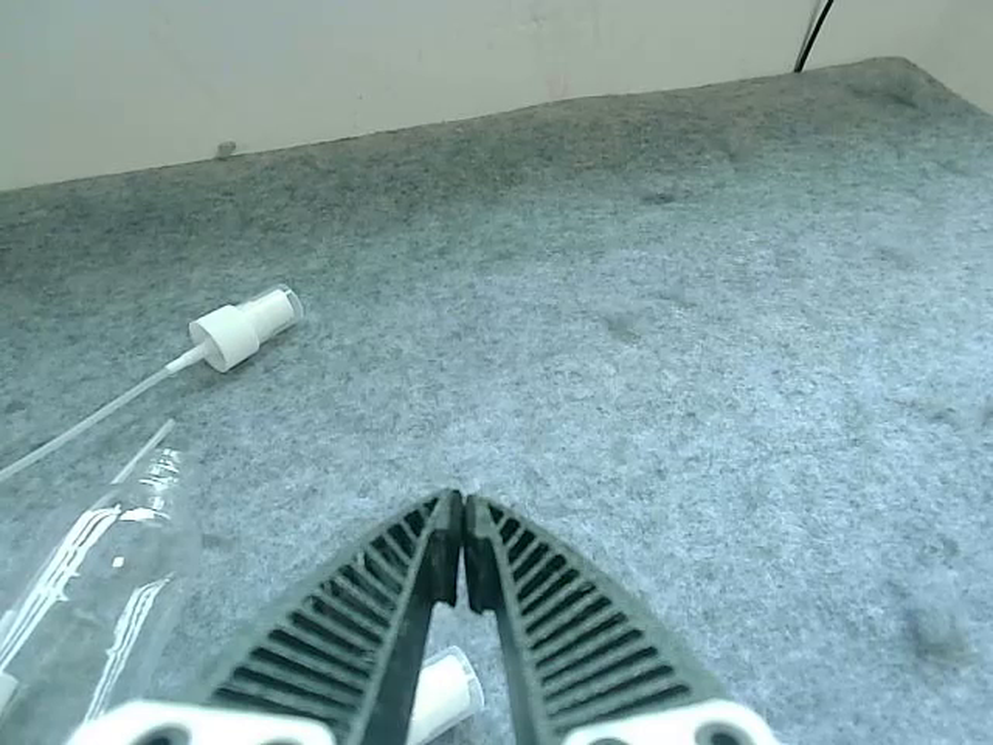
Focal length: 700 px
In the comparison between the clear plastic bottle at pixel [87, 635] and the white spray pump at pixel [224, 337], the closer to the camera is the clear plastic bottle.
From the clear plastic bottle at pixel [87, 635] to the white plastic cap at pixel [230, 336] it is 11.5 cm.
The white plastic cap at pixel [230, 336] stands 2.1 cm high.
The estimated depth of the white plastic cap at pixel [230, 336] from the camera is 27.3 cm.
